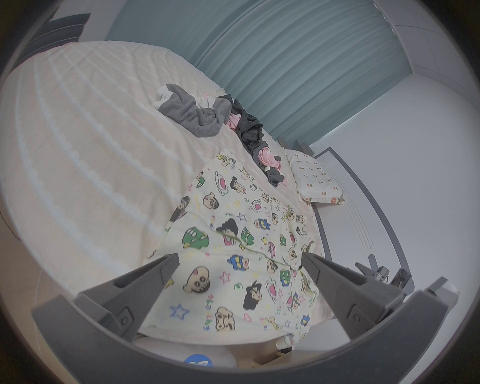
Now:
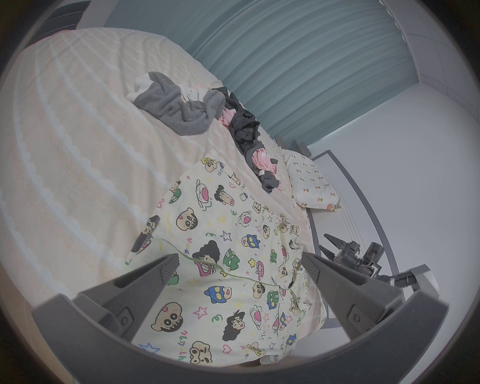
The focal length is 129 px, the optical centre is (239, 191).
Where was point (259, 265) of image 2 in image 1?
[271, 246]
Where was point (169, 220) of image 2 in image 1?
[197, 199]
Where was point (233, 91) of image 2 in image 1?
[236, 97]
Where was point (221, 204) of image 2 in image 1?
[236, 192]
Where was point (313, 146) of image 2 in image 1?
[314, 145]
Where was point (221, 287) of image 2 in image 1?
[240, 258]
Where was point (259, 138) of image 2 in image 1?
[263, 138]
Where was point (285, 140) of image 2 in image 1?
[288, 141]
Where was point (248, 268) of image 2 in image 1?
[262, 245]
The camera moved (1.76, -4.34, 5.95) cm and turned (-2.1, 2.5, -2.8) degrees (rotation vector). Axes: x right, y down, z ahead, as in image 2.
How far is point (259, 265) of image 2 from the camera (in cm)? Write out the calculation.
In image 1: (271, 246)
Lens distortion: too large to triangulate
Depth ~ 30.4 cm
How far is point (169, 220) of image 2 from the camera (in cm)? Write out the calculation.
In image 1: (197, 199)
Lens distortion: too large to triangulate
Depth ~ 19.5 cm
